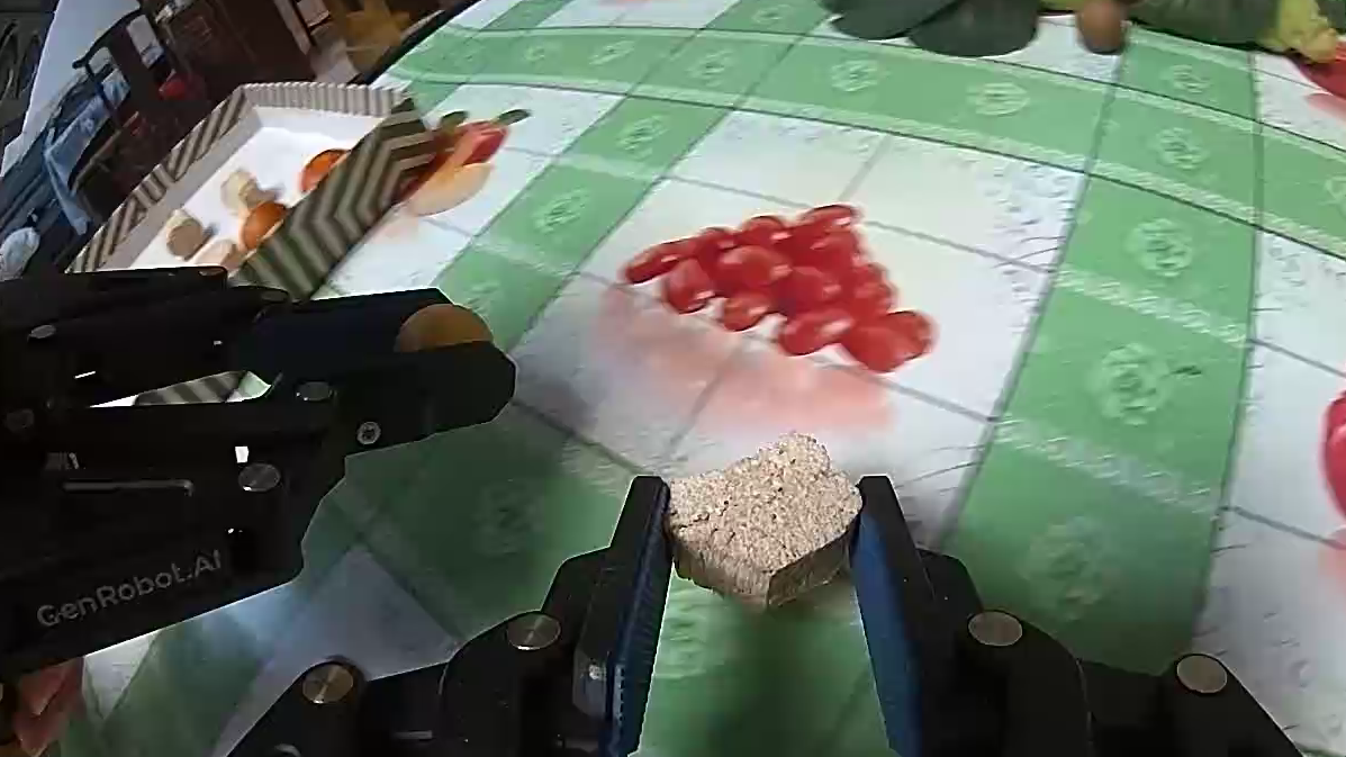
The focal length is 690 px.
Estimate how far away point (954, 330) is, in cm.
17.0
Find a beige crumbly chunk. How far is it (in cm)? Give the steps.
Pixel: (760, 521)
Endpoints: (740, 460), (793, 600)
Span in pixels = sqrt((793 - 740)^2 + (600 - 460)^2) = 150 px
Actual span ≈ 2.6 cm
Depth = focal length * actual span / span in pixels = 690 * 2.6 / 150 = 12.0 cm
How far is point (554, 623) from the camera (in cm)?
7.9
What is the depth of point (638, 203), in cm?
23.5
